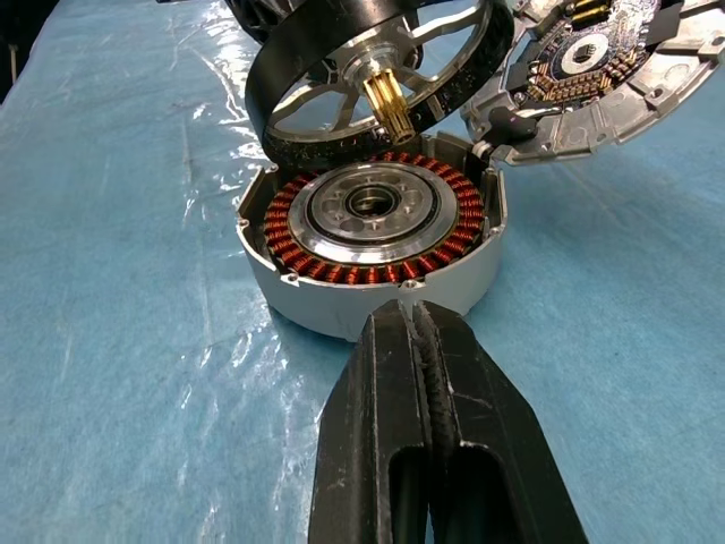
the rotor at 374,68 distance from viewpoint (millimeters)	128
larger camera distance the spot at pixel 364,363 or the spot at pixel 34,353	spot at pixel 34,353
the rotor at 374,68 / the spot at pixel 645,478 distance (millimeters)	133
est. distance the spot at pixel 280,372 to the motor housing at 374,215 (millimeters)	63
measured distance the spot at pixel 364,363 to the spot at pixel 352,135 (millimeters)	111
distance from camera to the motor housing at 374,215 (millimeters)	161
